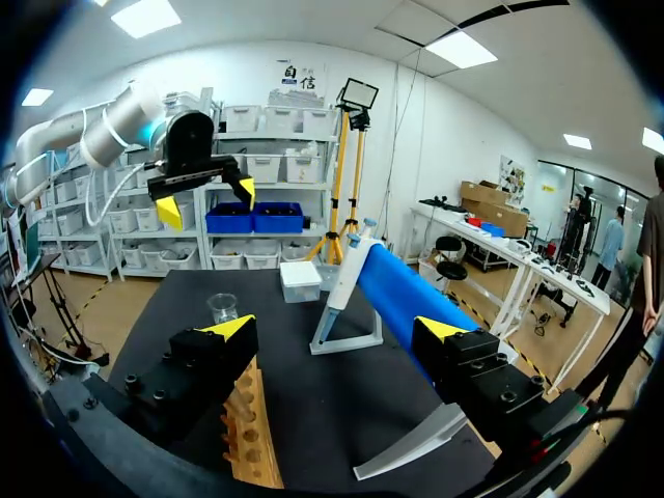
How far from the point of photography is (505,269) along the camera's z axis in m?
2.730

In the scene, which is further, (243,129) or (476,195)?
(476,195)

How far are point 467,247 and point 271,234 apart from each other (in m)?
2.788

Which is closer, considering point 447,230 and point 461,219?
point 461,219

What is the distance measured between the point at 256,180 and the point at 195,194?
0.566 metres

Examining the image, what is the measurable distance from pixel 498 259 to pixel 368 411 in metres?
3.352

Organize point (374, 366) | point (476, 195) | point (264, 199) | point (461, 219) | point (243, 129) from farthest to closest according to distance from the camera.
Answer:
point (476, 195) → point (264, 199) → point (461, 219) → point (243, 129) → point (374, 366)

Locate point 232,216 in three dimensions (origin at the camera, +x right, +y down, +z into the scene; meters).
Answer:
(-0.847, -0.214, 1.646)

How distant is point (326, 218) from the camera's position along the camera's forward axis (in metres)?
2.323

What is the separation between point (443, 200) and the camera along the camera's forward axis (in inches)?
84.36

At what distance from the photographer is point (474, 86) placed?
79.08 inches

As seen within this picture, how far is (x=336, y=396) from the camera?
0.324 metres

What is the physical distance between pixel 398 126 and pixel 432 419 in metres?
2.767

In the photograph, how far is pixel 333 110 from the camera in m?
1.584

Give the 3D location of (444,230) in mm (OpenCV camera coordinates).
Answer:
(1580, -170, 2927)

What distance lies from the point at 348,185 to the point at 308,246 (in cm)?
81.3

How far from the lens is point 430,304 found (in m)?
0.189

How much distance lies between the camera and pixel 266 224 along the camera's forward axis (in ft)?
5.696

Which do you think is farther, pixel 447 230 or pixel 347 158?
pixel 447 230

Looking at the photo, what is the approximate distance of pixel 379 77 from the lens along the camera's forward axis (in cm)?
204.2

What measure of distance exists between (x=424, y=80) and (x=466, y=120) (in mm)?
940

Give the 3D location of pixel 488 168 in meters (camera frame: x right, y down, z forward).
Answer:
(2.620, -1.276, 2.962)

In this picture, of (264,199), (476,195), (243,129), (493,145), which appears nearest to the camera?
(243,129)
